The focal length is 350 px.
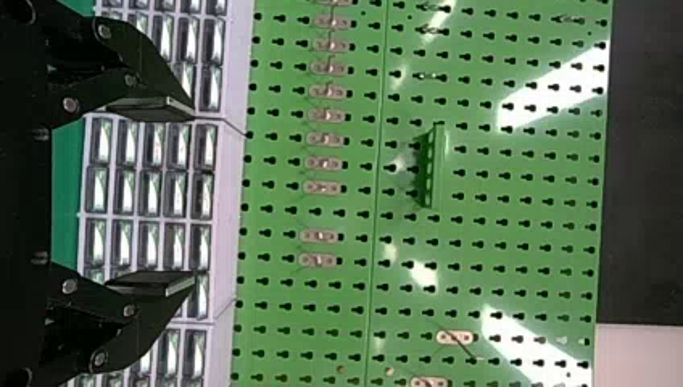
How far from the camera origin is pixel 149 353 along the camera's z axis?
0.56 metres

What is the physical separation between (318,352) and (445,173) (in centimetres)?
46.2

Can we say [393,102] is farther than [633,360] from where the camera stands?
No

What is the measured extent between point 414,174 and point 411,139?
76mm

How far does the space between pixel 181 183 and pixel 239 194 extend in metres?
0.16

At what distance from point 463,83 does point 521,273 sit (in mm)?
429

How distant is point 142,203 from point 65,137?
0.14 m

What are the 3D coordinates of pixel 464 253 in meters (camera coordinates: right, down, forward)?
(0.260, 0.122, 0.742)

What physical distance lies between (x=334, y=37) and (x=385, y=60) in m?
0.12

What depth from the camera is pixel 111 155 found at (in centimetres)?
55.5

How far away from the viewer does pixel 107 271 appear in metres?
0.55

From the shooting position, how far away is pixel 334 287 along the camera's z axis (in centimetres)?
72.8

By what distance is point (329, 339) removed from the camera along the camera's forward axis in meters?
0.73

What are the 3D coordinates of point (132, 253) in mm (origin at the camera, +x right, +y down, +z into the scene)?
(-338, 92, 555)

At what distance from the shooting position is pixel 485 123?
0.74 meters

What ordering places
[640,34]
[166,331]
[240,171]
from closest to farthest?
[166,331]
[240,171]
[640,34]

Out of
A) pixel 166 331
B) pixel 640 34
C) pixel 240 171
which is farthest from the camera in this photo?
pixel 640 34

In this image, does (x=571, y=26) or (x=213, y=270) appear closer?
(x=213, y=270)

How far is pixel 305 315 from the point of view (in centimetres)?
72.5

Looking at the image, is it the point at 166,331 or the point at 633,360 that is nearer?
the point at 166,331

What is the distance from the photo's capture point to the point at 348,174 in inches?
28.80

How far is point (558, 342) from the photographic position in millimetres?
750

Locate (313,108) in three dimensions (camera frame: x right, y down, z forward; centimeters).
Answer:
(-6.2, -18.4, 72.9)
